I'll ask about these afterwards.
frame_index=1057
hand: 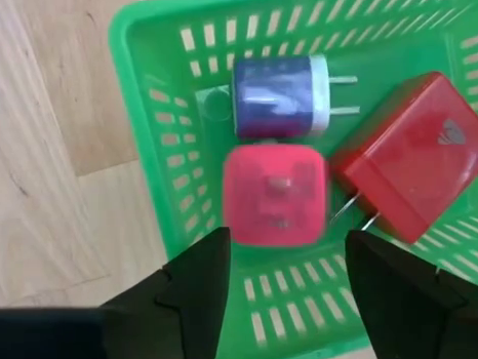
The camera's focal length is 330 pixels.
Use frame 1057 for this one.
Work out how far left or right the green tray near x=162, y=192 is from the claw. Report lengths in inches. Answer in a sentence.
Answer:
I'd say 1.4 in to the left.
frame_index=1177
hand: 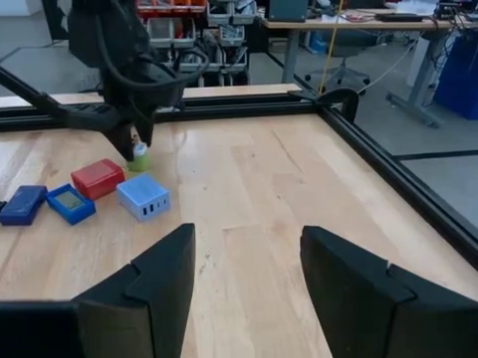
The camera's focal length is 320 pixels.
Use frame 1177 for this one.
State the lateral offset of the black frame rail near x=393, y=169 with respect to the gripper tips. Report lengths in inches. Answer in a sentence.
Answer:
My estimate is 9.8 in to the right.
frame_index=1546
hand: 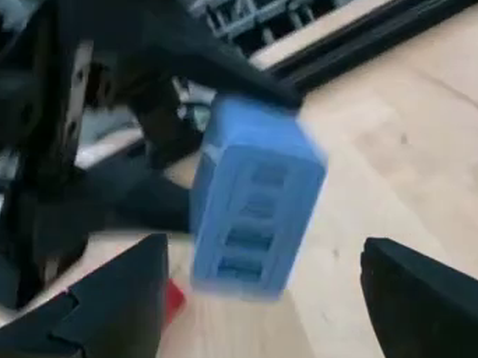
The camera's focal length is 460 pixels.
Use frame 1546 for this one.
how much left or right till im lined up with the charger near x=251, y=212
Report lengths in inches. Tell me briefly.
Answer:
0.1 in to the left, roughly.
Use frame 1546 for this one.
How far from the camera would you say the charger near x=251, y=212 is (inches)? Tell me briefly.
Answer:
Depth: 4.6 in.
